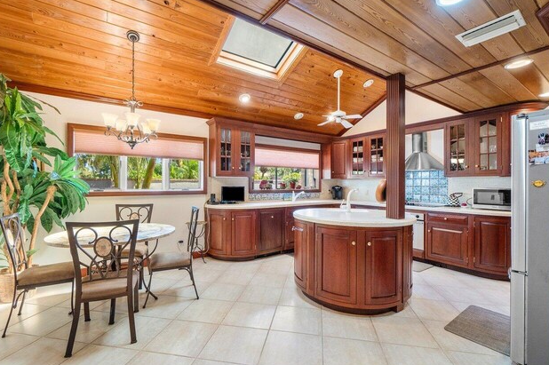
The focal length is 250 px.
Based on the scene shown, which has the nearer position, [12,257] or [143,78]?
[12,257]

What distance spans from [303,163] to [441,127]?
8.70ft

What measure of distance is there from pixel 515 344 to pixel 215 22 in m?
4.02

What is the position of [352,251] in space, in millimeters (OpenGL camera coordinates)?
(760, -677, -2486)

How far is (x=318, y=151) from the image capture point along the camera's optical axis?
19.4 feet

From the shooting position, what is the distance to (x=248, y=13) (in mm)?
1830

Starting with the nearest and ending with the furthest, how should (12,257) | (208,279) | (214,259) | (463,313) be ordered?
(12,257)
(463,313)
(208,279)
(214,259)

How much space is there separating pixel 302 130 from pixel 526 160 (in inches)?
160

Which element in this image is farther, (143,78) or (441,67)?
(143,78)

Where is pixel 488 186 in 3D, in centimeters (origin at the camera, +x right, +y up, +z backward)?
(340, -7, -404)

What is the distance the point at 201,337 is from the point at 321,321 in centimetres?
111

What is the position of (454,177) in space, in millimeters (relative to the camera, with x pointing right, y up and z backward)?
(2995, 90, -4231)

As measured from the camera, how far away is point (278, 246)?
464cm

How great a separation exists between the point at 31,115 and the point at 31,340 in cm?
215

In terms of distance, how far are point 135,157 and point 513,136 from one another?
454 cm

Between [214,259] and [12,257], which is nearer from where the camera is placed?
[12,257]

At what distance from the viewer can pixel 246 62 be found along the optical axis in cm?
384

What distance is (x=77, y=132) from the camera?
3.54m

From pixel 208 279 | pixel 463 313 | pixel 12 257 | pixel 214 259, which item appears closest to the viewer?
pixel 12 257

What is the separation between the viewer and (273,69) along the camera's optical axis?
4.11 metres

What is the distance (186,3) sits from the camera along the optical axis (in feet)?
8.71

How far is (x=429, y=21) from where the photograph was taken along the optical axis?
1890 millimetres

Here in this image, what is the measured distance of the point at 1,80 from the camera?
252cm
